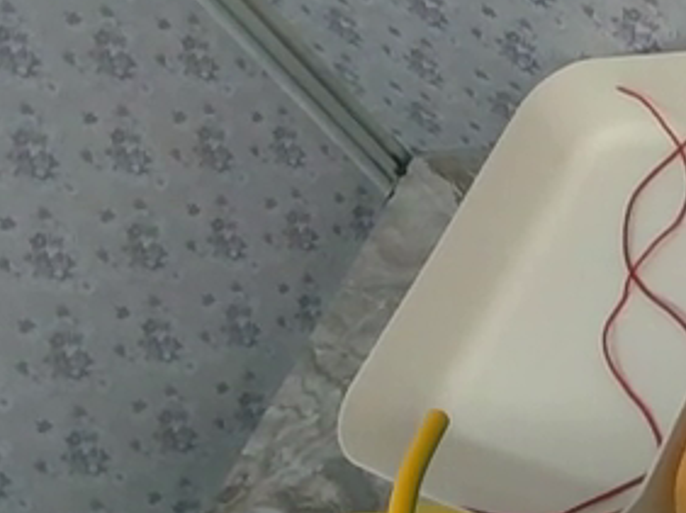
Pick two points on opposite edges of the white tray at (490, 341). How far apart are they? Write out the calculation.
True span ~ 34.6 cm
Opposite edges: (501, 510), (651, 56)
Apparent span = sqrt((651 - 501)**2 + (510 - 56)**2) = 478 px
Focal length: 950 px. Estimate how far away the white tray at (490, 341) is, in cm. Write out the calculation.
Distance from the camera = focal length * true span / apparent span = 950 * 34.6 / 478 = 68.8 cm
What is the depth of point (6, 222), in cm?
78.0
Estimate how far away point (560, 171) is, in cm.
78.5
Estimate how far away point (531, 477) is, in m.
0.62
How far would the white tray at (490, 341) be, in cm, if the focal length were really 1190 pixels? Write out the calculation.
Distance from the camera = focal length * true span / apparent span = 1190 * 34.6 / 478 = 86.1 cm
